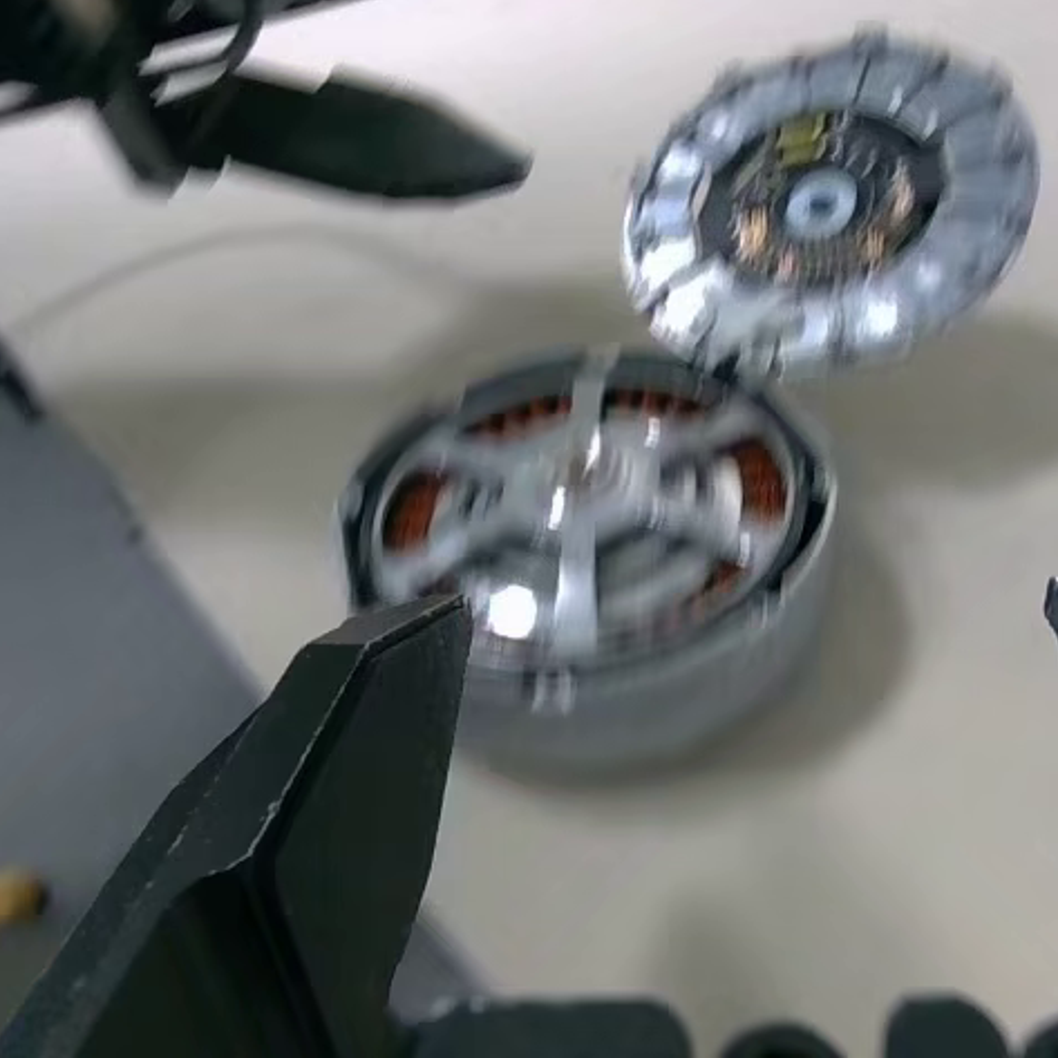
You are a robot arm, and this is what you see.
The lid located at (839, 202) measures 90 mm across.
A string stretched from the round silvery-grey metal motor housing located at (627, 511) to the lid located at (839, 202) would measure 89 mm.
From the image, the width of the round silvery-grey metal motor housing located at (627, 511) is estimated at 83 mm.
